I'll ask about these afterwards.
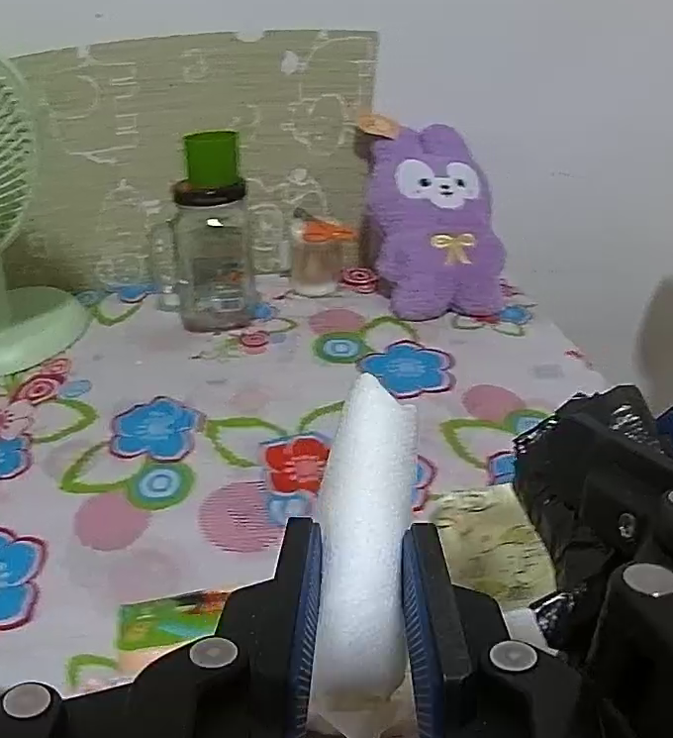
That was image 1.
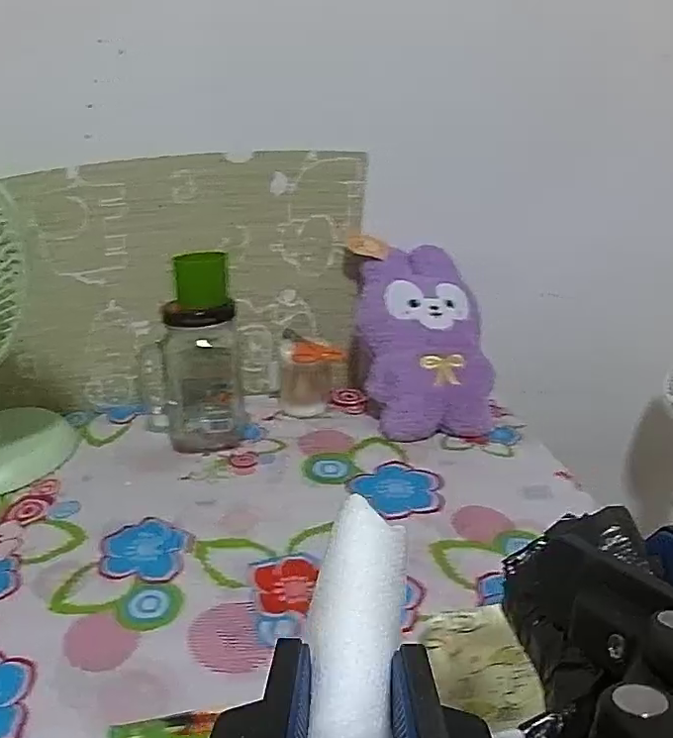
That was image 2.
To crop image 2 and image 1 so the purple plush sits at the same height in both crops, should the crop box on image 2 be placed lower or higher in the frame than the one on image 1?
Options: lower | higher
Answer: lower
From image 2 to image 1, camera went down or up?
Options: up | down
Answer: down
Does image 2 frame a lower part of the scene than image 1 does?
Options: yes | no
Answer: no
